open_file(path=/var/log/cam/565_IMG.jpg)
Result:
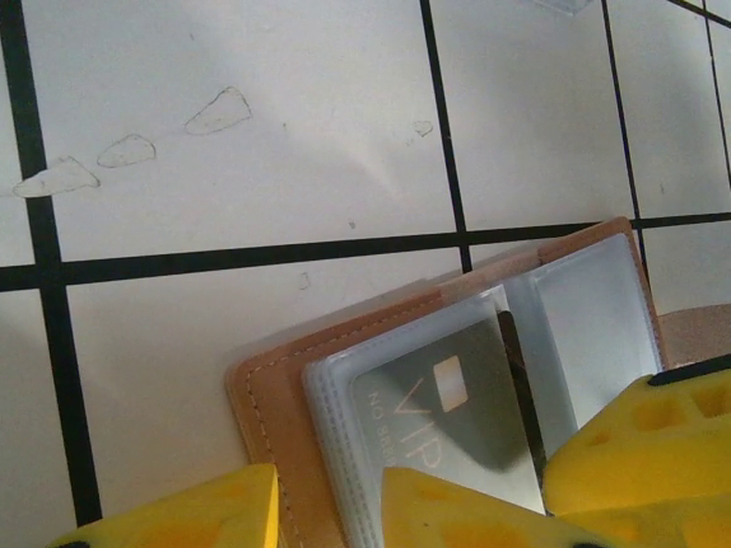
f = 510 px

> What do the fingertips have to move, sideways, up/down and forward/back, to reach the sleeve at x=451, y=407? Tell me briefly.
Move 2.8 centimeters right, 0.1 centimeters up and 2.4 centimeters forward.
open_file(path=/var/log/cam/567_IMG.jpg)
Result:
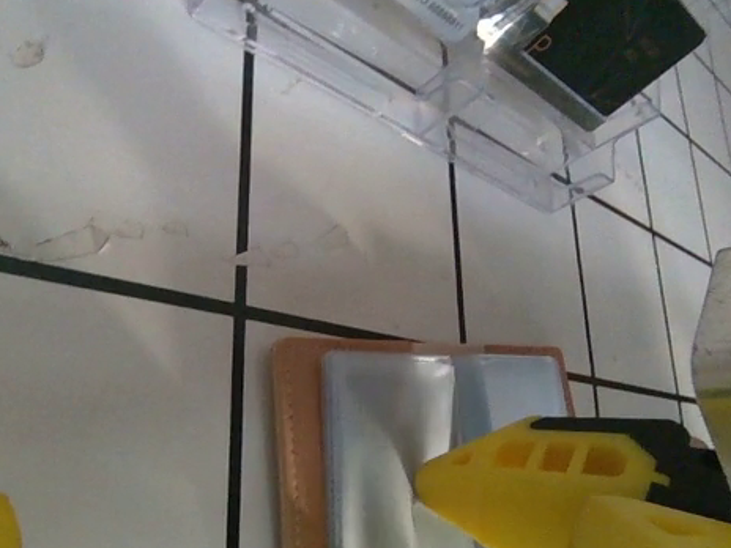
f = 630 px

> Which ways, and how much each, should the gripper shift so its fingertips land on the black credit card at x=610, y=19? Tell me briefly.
It's 11.8 centimeters right, 6.3 centimeters up and 18.1 centimeters forward.
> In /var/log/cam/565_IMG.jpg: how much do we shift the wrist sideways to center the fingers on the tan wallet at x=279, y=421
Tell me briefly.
Roughly 1.0 centimeters left for the tan wallet at x=279, y=421.
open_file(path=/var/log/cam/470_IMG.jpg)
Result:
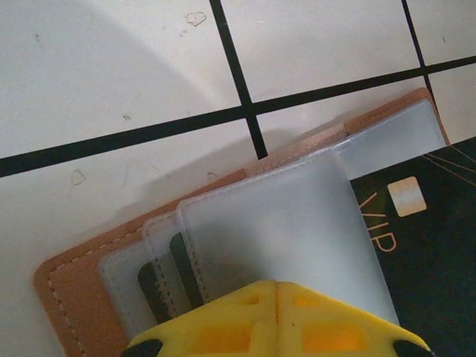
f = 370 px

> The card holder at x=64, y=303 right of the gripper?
no
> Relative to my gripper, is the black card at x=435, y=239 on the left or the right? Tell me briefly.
Pretty sure it's right.
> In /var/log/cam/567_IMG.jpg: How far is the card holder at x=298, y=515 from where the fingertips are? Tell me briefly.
7.3 centimeters.
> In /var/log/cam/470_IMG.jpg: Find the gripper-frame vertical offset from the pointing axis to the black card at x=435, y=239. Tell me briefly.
0.4 centimeters up in the wrist view.
